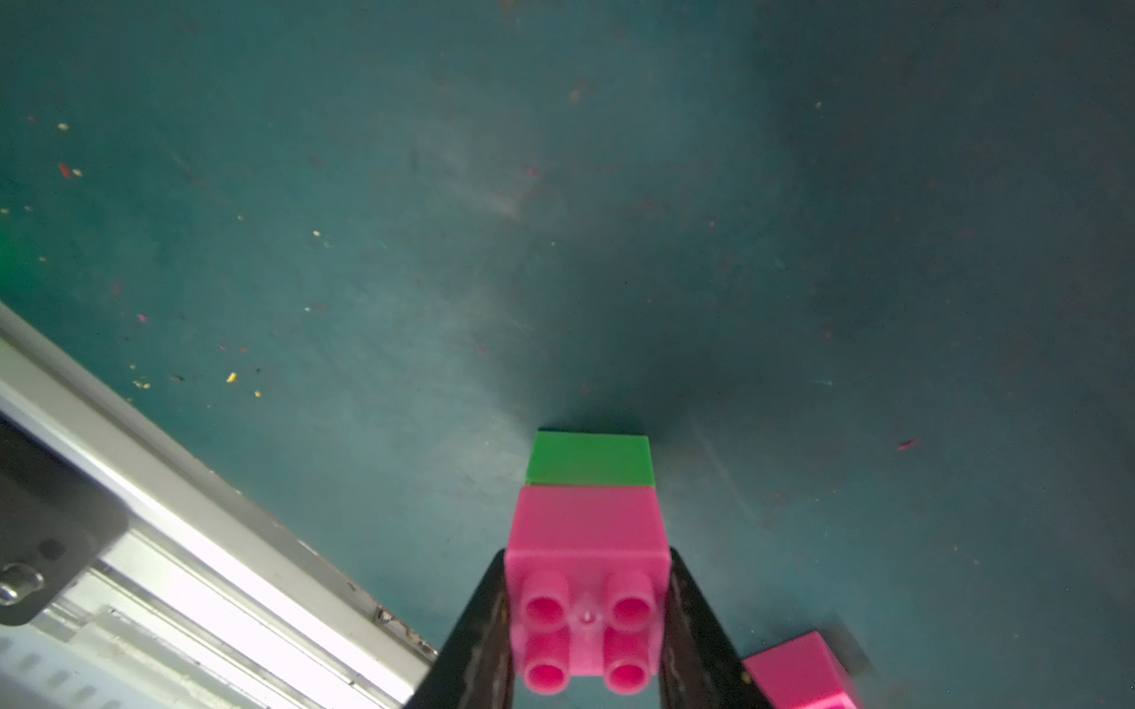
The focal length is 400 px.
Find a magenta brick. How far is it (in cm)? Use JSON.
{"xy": [587, 589], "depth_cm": 7.6}
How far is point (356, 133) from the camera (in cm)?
9.1
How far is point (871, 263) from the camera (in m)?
0.095
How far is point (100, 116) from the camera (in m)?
0.090
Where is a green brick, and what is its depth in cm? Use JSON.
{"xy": [589, 459], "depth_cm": 10.1}
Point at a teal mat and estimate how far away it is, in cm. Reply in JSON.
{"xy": [429, 244], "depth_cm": 9.9}
